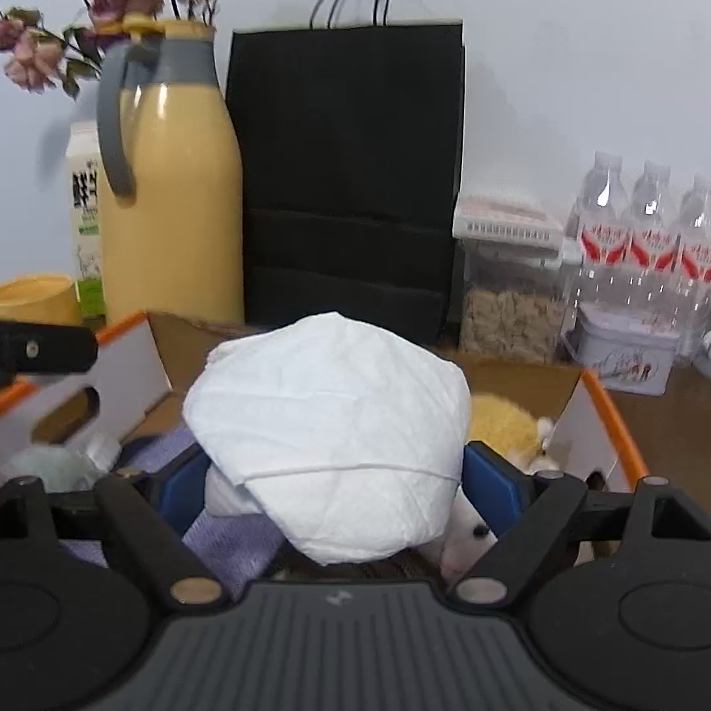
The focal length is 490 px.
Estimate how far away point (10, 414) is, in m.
0.22
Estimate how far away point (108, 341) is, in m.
0.31
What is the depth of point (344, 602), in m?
0.05
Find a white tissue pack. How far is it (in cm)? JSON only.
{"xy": [331, 423], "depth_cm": 11.4}
